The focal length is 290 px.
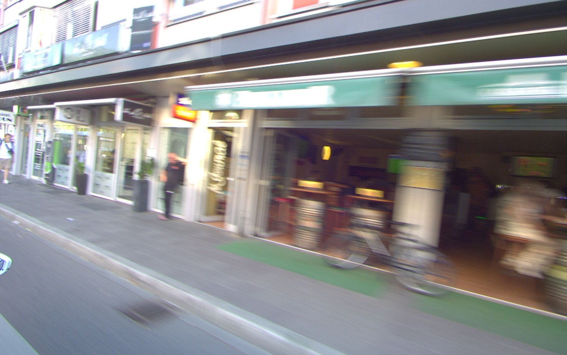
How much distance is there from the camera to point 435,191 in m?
4.29

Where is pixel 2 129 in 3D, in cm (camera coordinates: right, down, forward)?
(-1446, -277, 1494)

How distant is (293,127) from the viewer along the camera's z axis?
18.3 feet

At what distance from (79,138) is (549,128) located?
556 inches

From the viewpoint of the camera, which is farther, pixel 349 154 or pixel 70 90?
pixel 349 154

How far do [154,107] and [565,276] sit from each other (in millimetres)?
8688

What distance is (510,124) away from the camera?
3.85m

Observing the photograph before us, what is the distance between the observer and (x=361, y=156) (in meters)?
13.9

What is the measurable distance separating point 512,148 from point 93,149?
45.2 feet

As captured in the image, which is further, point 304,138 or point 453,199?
point 304,138

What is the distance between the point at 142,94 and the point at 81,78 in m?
1.60

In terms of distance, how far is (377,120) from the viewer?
4789 mm

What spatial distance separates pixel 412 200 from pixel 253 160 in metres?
3.13

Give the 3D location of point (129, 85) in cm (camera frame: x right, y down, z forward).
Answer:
(-369, -229, 691)

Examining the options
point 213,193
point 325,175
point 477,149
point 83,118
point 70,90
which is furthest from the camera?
point 325,175

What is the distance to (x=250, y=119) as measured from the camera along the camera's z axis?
5972mm

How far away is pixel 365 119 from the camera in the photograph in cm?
489

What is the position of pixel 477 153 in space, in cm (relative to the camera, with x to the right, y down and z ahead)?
(748, -120, 1131)

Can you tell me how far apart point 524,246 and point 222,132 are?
6.19 meters

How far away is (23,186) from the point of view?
408 inches

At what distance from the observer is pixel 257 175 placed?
237 inches

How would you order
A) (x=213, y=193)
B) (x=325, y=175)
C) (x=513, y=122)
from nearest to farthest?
(x=513, y=122) < (x=213, y=193) < (x=325, y=175)

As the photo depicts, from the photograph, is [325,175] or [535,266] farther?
[325,175]
